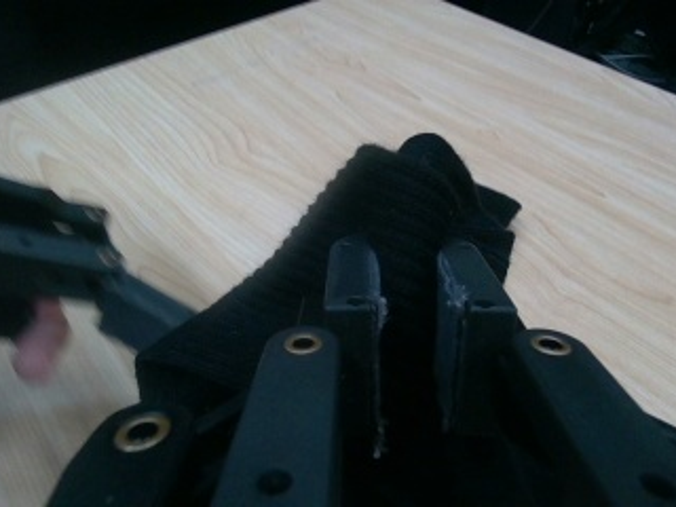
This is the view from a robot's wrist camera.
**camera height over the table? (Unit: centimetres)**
22 cm.

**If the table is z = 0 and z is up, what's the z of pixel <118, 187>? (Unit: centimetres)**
0 cm.

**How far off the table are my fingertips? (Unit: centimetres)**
13 cm.

